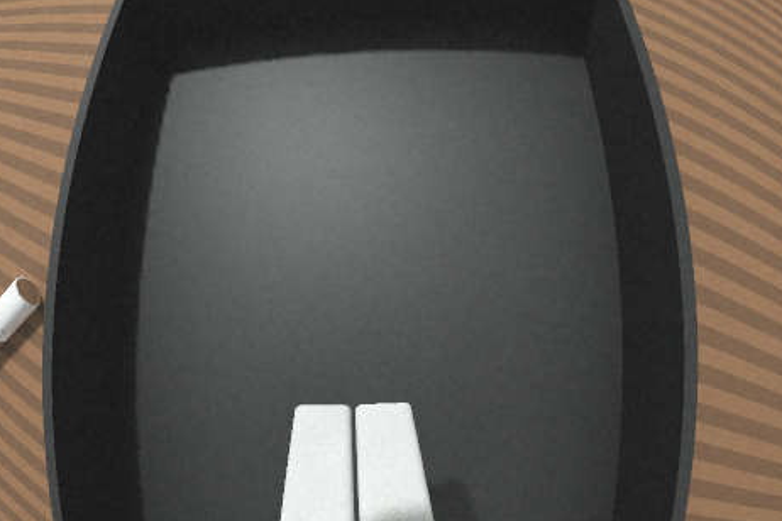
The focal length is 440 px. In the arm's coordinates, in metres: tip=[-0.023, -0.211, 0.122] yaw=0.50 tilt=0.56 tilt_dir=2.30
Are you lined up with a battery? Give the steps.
Battery: at (0, 322)
Going straight down, the gripper lands at: (378, 390)
Gap right in the image ≈ -0.191 m
Gap up in the image ≈ 0.024 m
Image right, in the arm's axes = (cos(yaw), sin(yaw)) = (cos(0.50), sin(0.50)) = (0.878, 0.479)
Image up, in the arm's axes = (-sin(yaw), cos(yaw)) = (-0.479, 0.878)
Move = gap right * image right + gap up * image up = -0.191 * (0.878, 0.479) + 0.024 * (-0.479, 0.878) = (-0.179, -0.070) m
Goal = tip + move = (-0.023, -0.211) + (-0.179, -0.070) = (-0.202, -0.281) m
Length of the move = sqrt((-0.179)^2 + (-0.070)^2) = 0.192 m
Lined up (within 0.02 m)? 0.192 >= 0.02, so no
